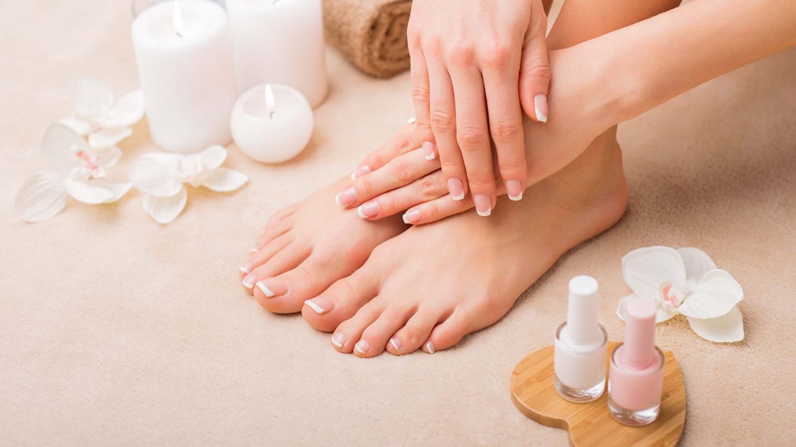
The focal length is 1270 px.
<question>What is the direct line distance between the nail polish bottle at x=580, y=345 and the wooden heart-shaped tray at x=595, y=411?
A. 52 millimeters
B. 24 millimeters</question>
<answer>A</answer>
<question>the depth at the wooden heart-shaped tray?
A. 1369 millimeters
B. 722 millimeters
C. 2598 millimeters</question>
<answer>B</answer>
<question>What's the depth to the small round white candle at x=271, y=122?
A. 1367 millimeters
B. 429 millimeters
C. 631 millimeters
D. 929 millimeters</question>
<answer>D</answer>
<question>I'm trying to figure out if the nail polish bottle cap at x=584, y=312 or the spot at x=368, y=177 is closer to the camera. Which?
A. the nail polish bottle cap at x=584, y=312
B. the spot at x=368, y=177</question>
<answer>A</answer>
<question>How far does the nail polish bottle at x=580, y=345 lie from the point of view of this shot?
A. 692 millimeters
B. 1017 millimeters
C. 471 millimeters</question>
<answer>A</answer>
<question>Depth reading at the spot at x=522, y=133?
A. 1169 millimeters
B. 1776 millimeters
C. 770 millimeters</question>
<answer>C</answer>
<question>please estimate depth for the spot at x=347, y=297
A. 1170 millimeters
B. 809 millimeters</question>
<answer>B</answer>
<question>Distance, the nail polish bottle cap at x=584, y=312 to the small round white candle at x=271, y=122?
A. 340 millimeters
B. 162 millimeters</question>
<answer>A</answer>
